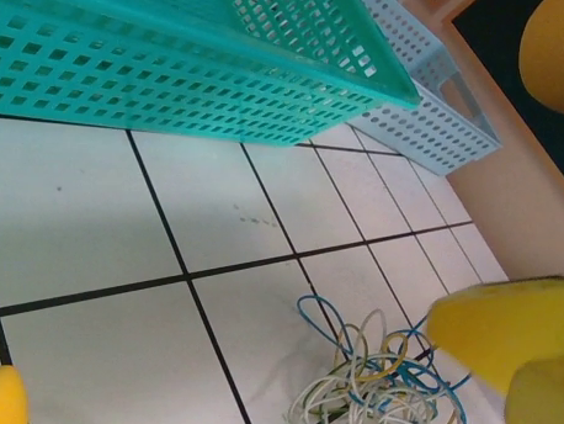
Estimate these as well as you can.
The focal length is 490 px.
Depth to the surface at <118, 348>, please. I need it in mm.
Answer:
Roughly 211 millimeters.
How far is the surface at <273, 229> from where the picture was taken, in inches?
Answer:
It's about 13.3 inches away.
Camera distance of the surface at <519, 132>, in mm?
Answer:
The surface at <519, 132> sits about 678 millimeters away.
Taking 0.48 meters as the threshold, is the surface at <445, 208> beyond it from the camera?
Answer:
yes
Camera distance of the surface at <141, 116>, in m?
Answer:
I'd estimate 0.269 meters.
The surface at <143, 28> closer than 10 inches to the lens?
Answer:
yes
